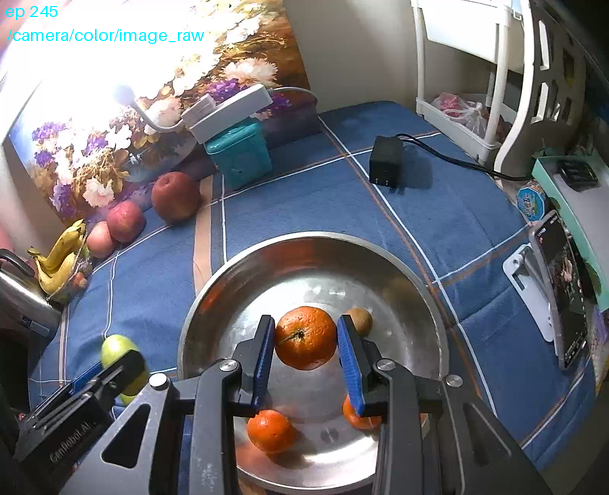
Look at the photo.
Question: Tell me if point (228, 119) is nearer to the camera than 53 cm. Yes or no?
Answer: yes

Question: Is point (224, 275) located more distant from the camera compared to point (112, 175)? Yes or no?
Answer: no

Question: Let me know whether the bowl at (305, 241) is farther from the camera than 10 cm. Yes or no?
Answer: yes

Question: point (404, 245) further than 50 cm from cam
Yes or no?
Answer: no

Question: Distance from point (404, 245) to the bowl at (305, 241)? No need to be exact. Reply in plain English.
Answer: That's roughly 10 cm.

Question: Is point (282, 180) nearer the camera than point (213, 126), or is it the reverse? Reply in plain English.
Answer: I'd say point (213, 126).

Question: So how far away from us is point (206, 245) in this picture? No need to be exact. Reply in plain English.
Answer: The depth is 28 cm.

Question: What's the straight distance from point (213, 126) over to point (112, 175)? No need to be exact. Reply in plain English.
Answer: Just about 23 cm.

